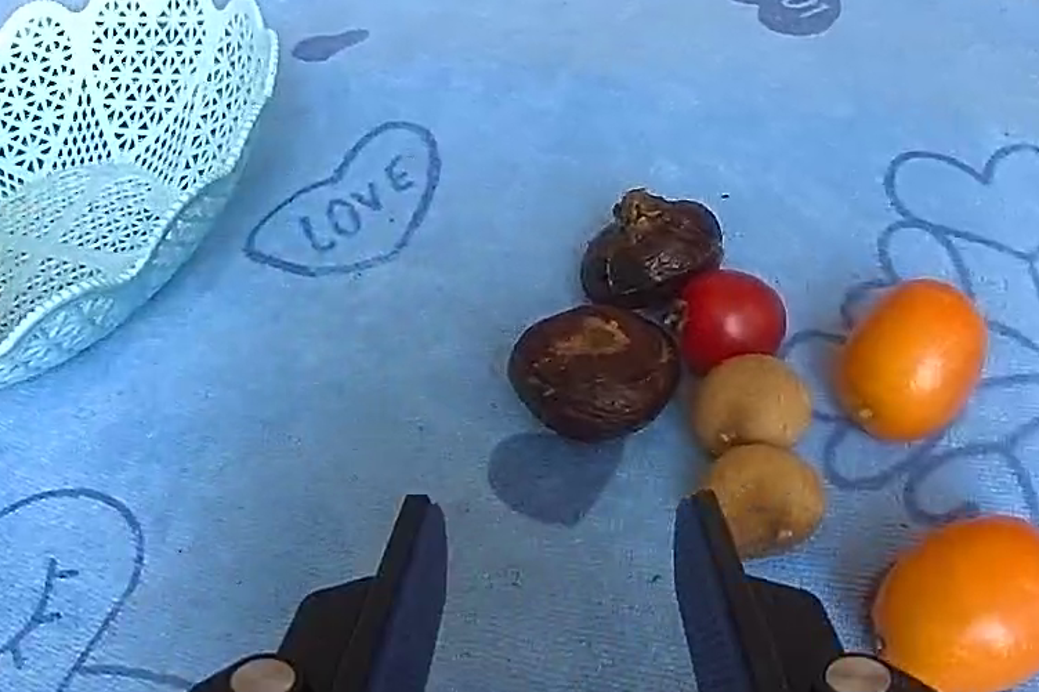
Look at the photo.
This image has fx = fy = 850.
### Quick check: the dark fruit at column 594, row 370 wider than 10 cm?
No.

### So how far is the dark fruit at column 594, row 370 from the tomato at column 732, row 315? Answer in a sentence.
A straight line from the dark fruit at column 594, row 370 to the tomato at column 732, row 315 would be 3.9 cm long.

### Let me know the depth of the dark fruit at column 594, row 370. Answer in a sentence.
The dark fruit at column 594, row 370 appears at a camera distance of 20.4 cm.

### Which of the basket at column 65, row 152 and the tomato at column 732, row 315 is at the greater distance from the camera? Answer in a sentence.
When the basket at column 65, row 152 and the tomato at column 732, row 315 are compared by camera distance, the farther is the basket.

